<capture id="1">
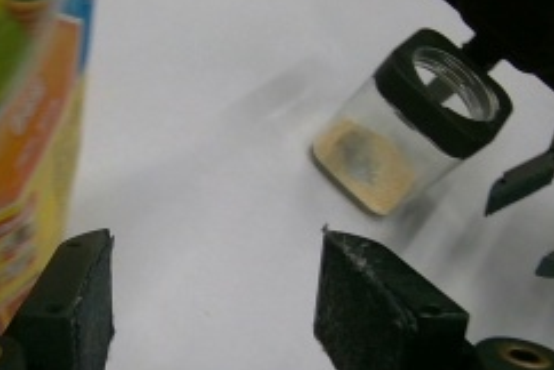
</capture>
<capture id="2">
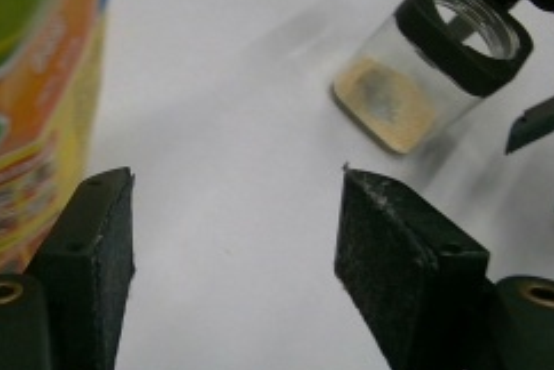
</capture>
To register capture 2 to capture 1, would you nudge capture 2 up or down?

Down

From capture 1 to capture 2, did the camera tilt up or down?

Down

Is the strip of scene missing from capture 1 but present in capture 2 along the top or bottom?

Bottom

